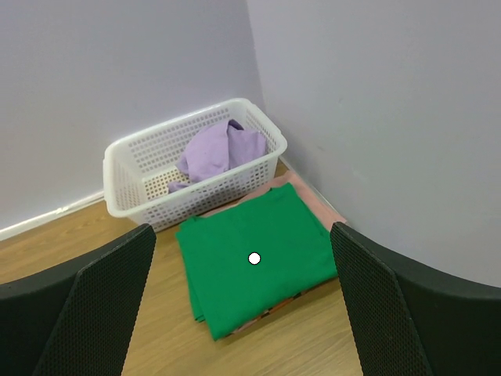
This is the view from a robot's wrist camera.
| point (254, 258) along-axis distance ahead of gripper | 149 millimeters |
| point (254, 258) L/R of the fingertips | Right |
